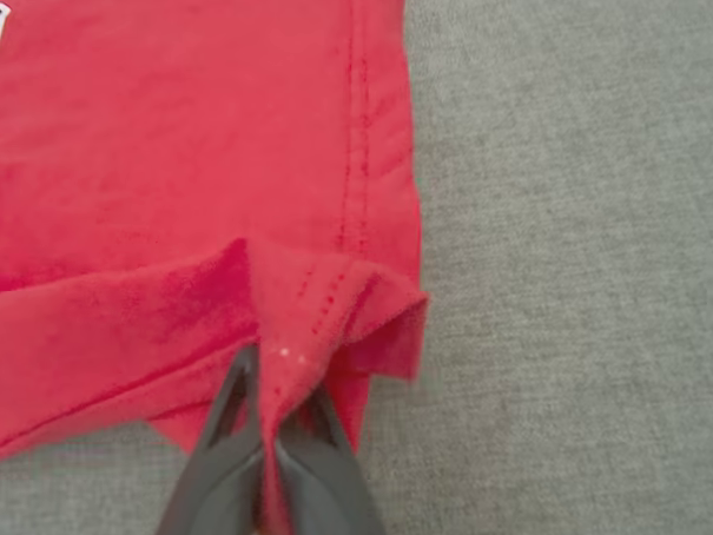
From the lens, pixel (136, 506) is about 13 centimeters away.
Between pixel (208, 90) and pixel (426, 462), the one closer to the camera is pixel (426, 462).
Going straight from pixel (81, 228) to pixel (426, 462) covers 11 centimeters.
